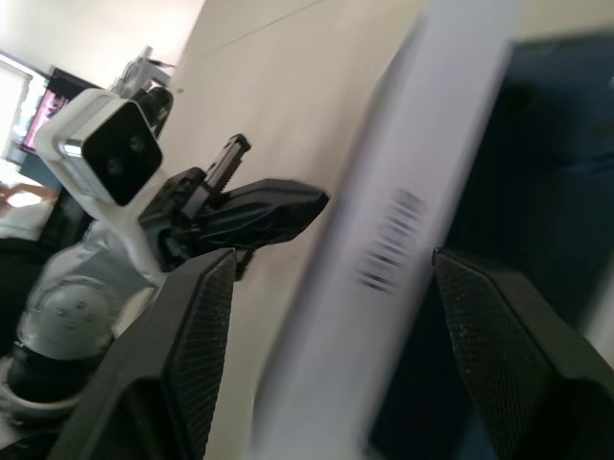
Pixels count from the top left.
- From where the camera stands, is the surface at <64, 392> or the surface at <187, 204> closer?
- the surface at <187, 204>
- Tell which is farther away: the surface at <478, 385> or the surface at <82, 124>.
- the surface at <82, 124>
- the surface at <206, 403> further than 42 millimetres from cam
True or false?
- true
